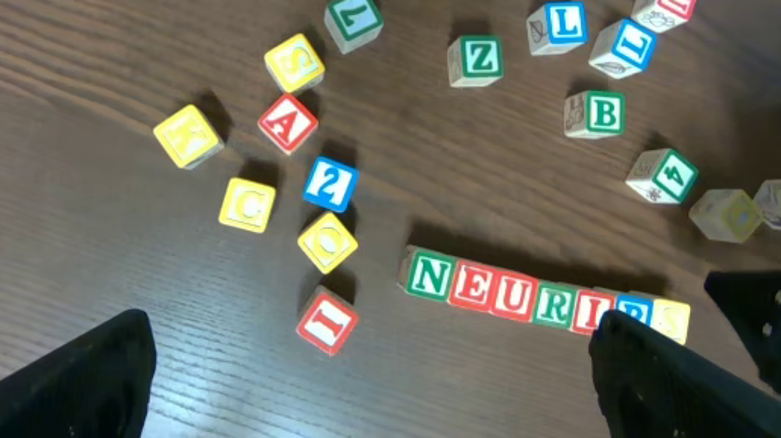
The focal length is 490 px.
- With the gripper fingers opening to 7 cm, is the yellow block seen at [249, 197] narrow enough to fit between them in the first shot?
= yep
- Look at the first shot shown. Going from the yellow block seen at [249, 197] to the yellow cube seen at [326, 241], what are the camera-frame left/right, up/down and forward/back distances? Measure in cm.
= right 4.9 / down 2.9 / forward 0.6
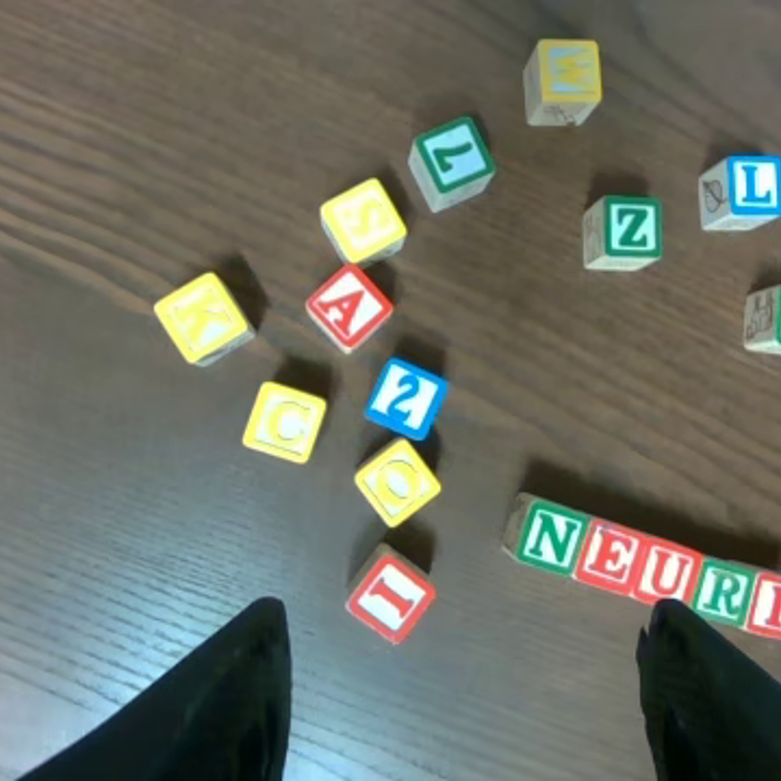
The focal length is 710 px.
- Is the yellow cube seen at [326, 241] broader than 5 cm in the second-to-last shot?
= nope
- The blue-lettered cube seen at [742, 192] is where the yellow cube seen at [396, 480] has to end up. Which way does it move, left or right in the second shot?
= right
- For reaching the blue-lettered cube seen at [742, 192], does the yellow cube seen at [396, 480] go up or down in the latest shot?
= up
